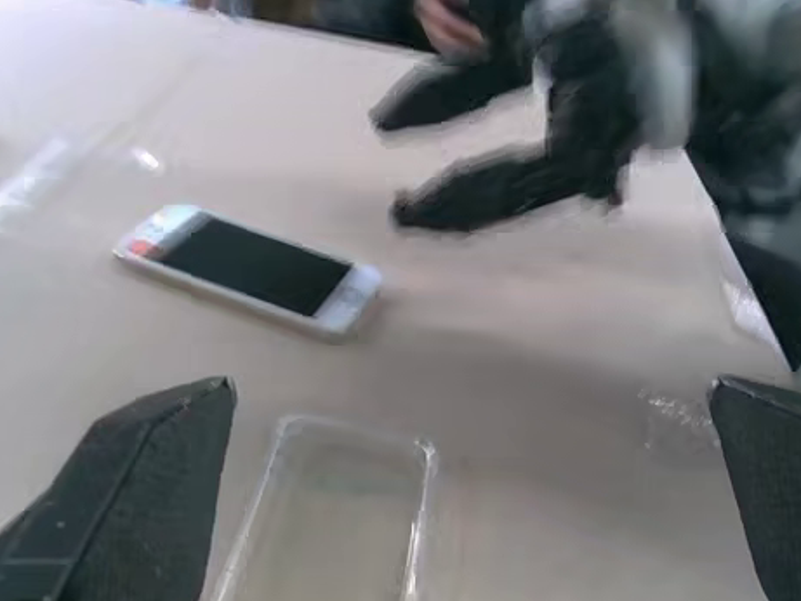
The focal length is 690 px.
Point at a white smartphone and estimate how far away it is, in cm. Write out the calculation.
Pixel: (183, 245)
Edge pixels: (135, 229), (366, 308)
Size in pixels = sqrt((366 - 135)^2 + (308 - 229)^2) = 244 px
Physical size: about 11.8 cm
Depth = focal length * physical size / size in pixels = 690 * 11.8 / 244 = 33.4 cm
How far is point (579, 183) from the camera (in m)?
0.253
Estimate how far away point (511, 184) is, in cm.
25.6
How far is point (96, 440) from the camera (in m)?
0.071
